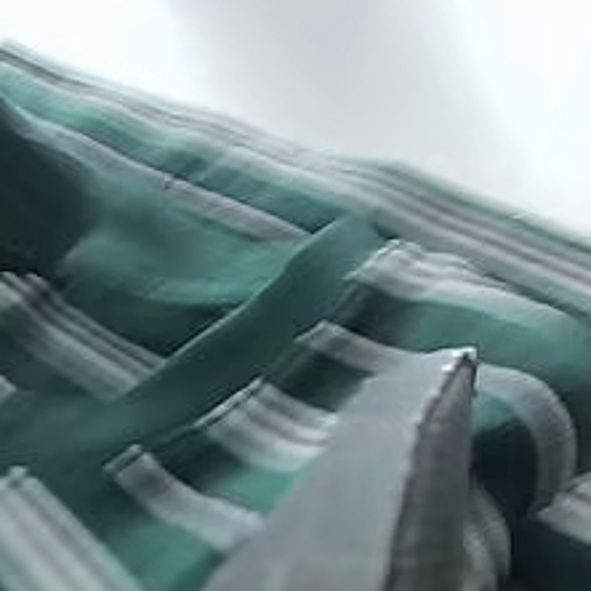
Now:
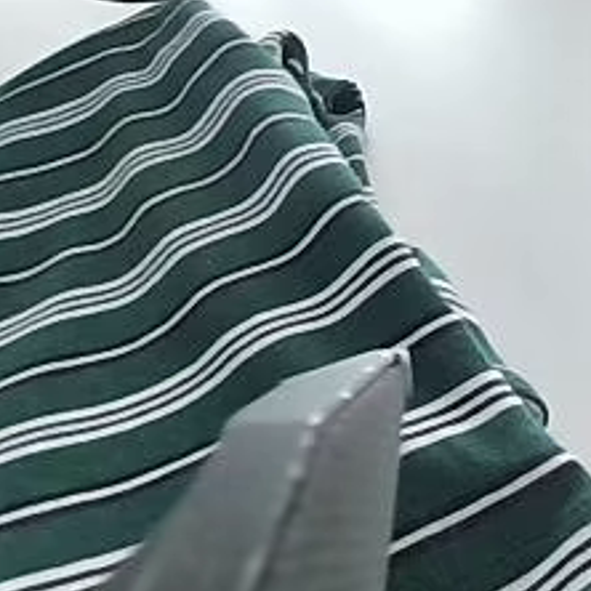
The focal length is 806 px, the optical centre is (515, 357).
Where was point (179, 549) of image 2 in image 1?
on the gripper
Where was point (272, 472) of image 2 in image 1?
on the gripper
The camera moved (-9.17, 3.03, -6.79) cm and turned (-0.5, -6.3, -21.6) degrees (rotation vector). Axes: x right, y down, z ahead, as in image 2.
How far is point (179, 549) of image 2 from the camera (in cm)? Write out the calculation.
Same point in image 1: it moves with the camera, so can't triangulate
Depth ≈ 6.2 cm
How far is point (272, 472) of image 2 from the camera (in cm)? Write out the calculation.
Same point in image 1: it moves with the camera, so can't triangulate
Depth ≈ 6.8 cm
